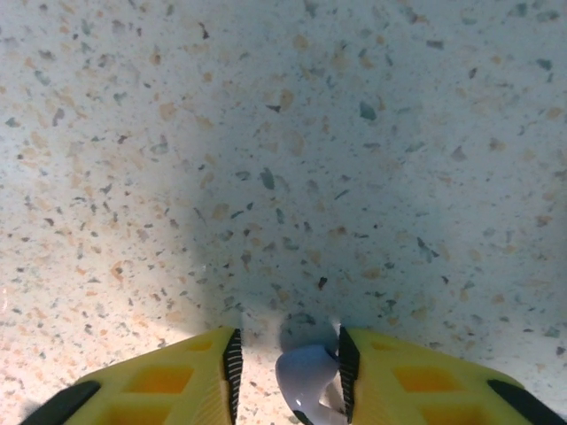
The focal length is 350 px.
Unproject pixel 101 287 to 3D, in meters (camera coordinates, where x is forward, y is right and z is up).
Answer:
(0.099, -0.053, -0.021)

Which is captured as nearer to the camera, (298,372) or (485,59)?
(485,59)

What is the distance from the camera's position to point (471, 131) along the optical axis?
71mm

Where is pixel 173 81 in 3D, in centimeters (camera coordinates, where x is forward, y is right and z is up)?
(7.8, -2.5, 3.0)

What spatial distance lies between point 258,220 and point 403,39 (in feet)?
0.16

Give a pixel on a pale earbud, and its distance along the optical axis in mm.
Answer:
(306, 378), 88 mm

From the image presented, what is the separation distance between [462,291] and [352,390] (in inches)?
1.38

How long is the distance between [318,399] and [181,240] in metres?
0.06

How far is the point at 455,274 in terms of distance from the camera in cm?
8.1

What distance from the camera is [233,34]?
0.07 m

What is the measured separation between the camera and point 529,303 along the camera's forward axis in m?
0.08

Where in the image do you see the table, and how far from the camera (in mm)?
(283,133), 77 mm

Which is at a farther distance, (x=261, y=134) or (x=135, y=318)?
(x=135, y=318)

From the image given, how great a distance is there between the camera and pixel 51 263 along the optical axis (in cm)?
10.0

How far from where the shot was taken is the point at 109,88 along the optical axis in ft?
0.26

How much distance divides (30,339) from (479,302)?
5.26 inches

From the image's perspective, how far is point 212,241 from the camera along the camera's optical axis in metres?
0.09

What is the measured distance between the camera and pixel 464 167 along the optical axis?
2.89 inches
